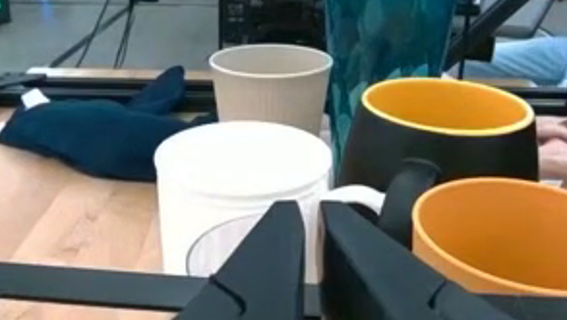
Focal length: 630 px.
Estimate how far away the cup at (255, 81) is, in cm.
40.3
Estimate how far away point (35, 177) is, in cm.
60.9
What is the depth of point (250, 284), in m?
0.074
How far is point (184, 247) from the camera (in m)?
0.290
